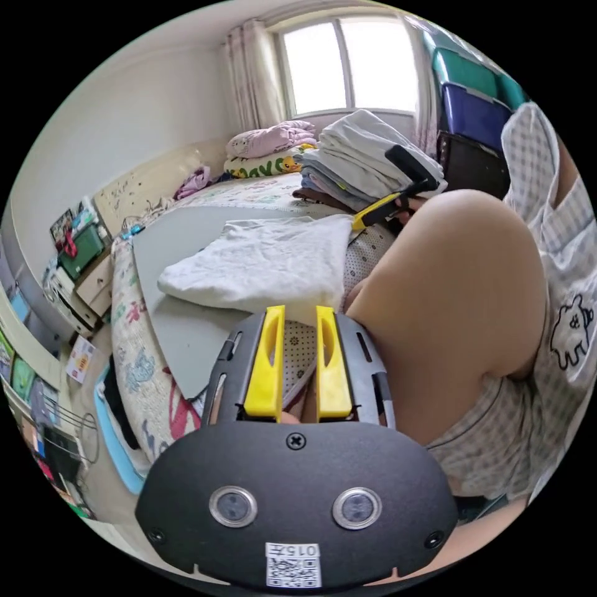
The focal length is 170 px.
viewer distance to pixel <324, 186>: 49.6 centimetres
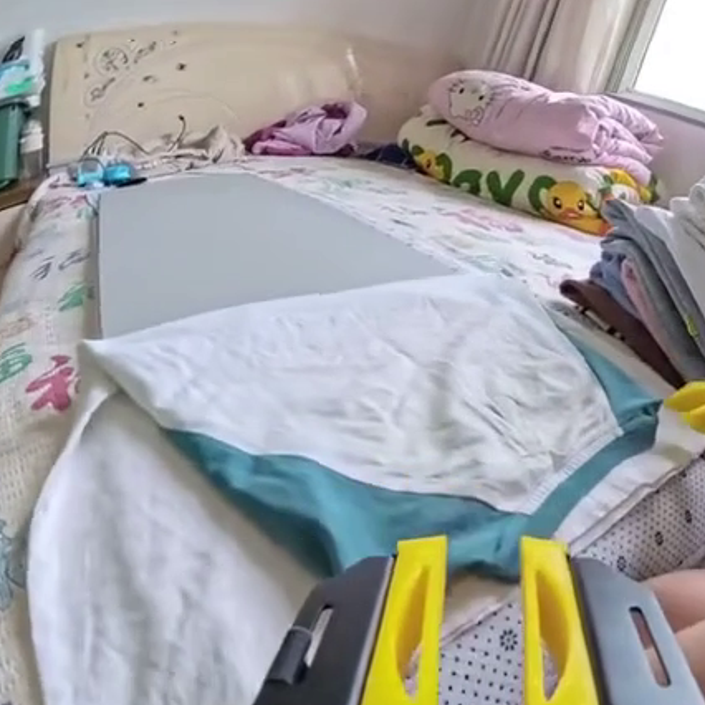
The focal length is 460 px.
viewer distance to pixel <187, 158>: 166.0 centimetres
